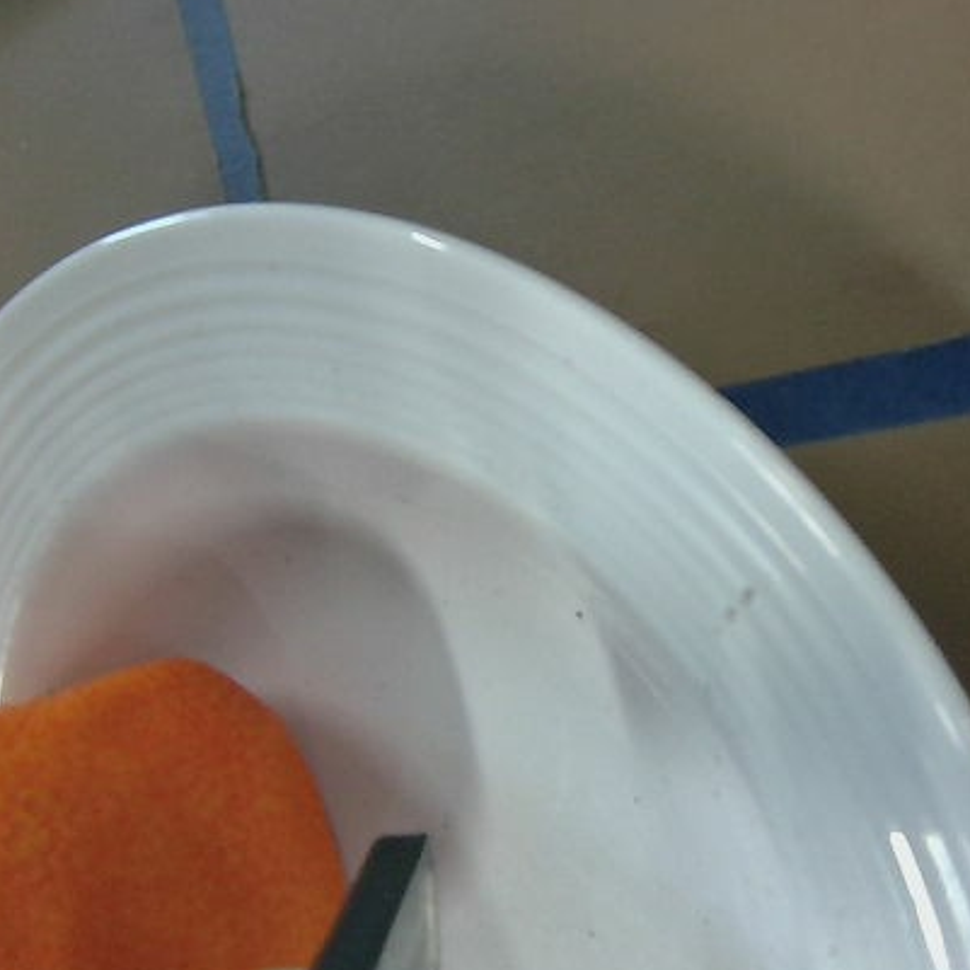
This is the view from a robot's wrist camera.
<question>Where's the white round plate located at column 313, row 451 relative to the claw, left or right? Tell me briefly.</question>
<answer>Hmm, left.</answer>
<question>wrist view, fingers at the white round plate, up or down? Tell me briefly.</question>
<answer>Go up.</answer>
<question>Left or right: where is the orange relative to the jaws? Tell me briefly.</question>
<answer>Pretty sure it's left.</answer>
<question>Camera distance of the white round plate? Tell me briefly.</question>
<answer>The white round plate sits about 16.4 cm away.</answer>
